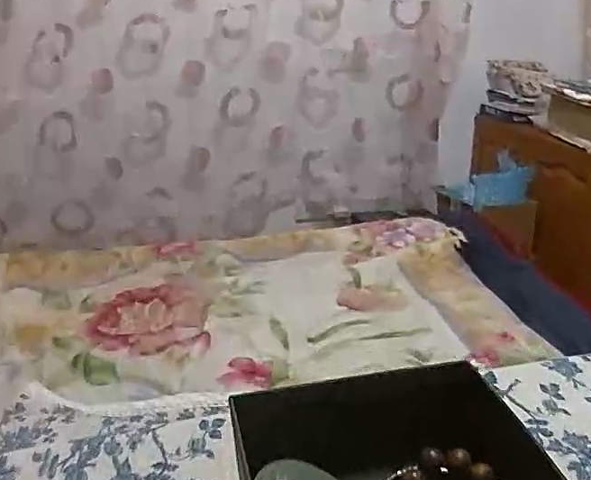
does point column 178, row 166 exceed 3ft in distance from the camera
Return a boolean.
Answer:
true
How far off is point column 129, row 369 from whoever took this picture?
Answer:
I'd say 2.9ft.
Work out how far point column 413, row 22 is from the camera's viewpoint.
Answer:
About 6.5ft from the camera.
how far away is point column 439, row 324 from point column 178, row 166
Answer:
About 4.2ft apart.
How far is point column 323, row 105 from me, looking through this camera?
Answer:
6.7ft or so.
